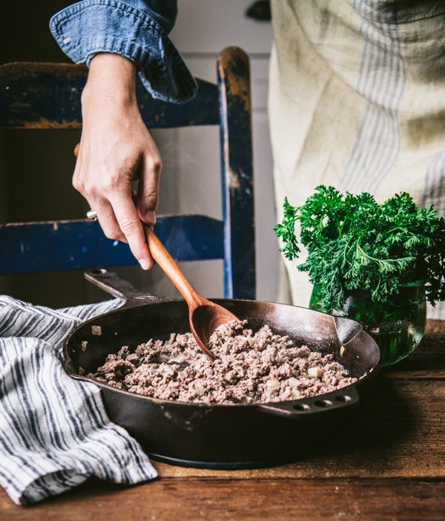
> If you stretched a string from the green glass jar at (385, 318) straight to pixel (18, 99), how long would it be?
547 mm
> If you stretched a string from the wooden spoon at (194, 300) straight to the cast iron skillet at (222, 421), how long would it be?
244 mm
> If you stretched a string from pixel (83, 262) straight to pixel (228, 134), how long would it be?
262 mm
